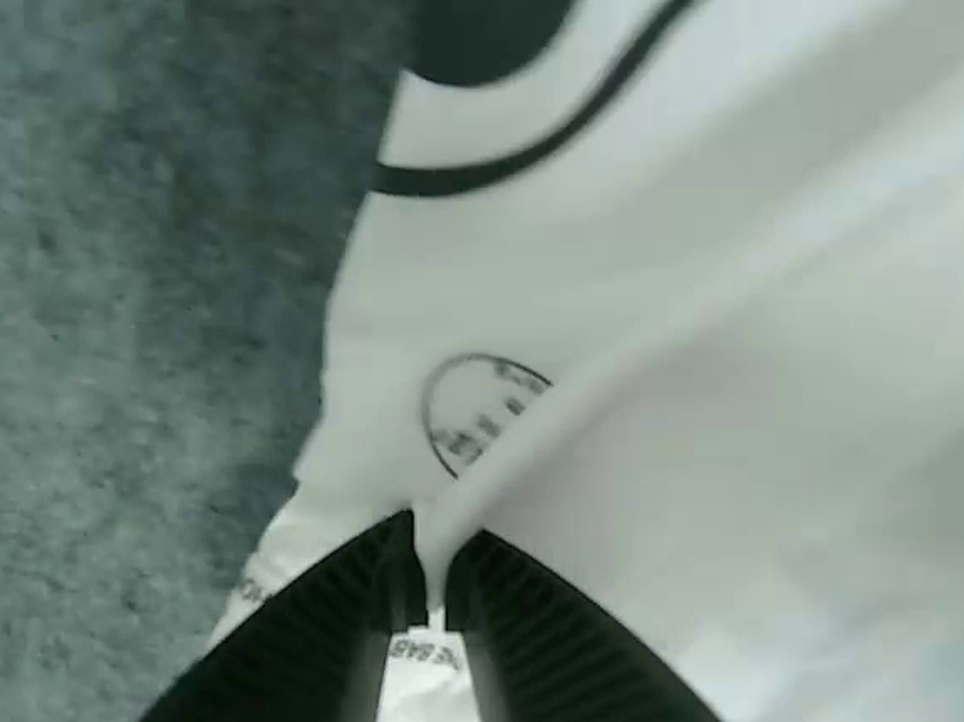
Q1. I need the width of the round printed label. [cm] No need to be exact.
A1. 2

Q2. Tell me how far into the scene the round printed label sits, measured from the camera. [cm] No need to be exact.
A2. 15

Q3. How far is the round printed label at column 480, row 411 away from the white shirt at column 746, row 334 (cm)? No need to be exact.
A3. 5

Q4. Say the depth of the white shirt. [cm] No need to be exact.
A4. 14

